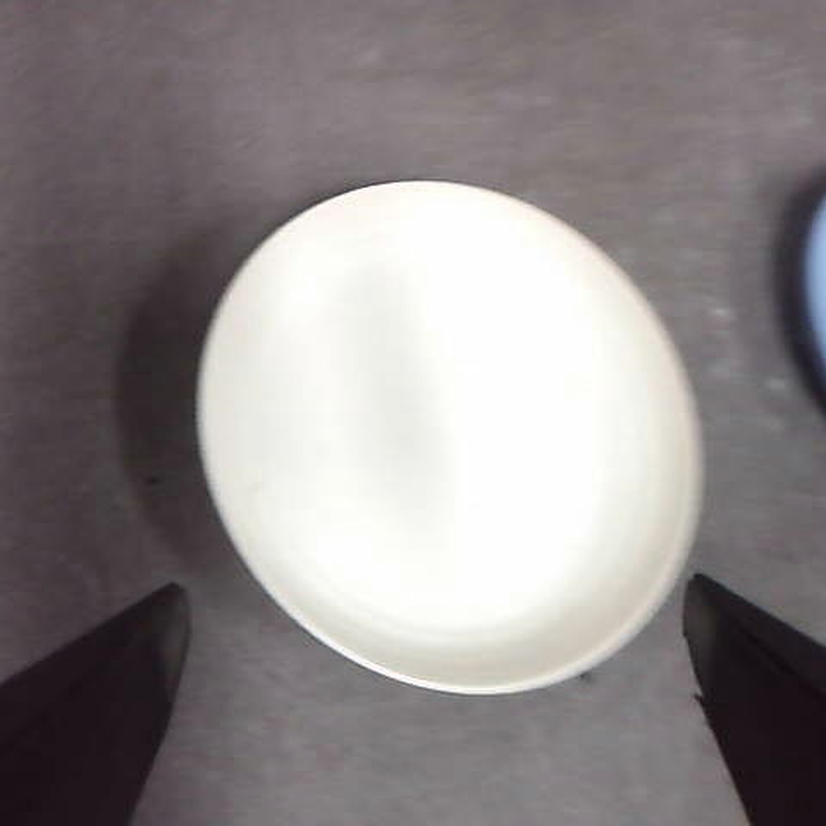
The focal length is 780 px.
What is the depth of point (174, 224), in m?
0.314
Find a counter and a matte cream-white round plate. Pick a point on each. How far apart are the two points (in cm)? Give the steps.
Counter: at (50, 207), depth ≈ 30.0 cm
Matte cream-white round plate: at (451, 432), depth ≈ 32.5 cm
Offset across the image ≈ 17.6 cm
Depth offset = 32.5 − 30.0 = 2.5 cm
Distance = √(offset across the image² + depth offset²) = √(17.6² + 2.5²) = 17.8 cm
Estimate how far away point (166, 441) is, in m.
0.291
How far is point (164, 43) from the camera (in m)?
0.334
